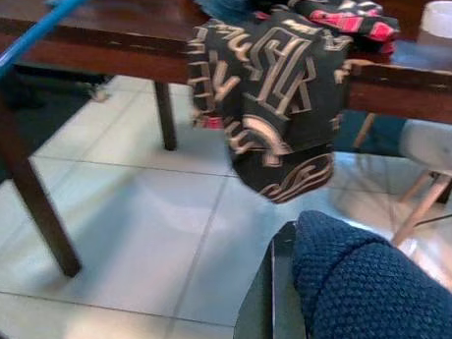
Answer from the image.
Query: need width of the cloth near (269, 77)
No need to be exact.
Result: Around 194 mm, I'd say.
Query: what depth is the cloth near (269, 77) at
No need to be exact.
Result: 463 mm or so.
